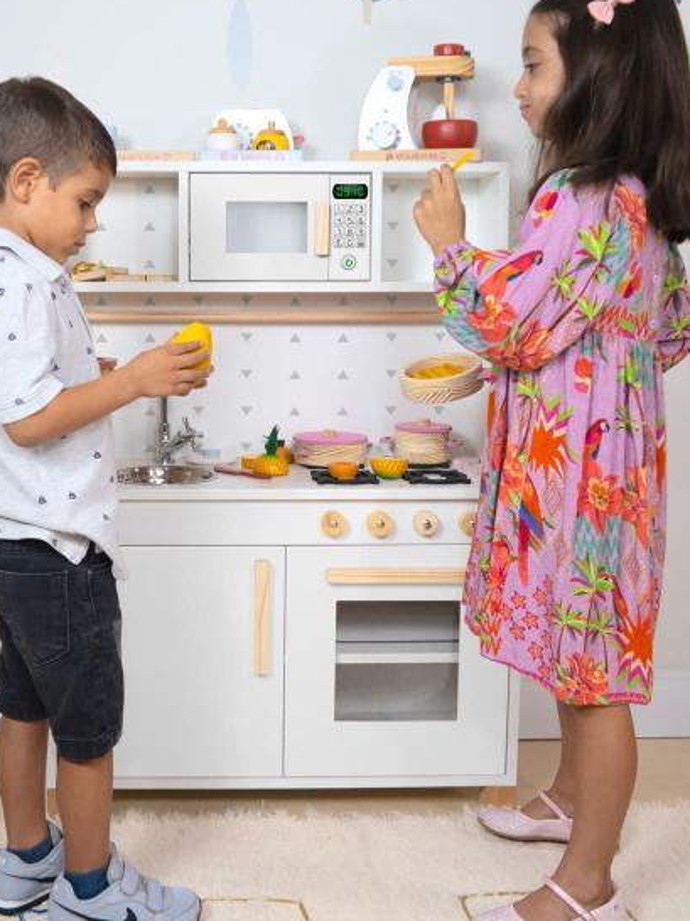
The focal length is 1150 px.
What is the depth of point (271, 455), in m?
2.23
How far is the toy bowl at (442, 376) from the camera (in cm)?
212.1
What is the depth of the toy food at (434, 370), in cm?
227.5
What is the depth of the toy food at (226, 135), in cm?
227.5
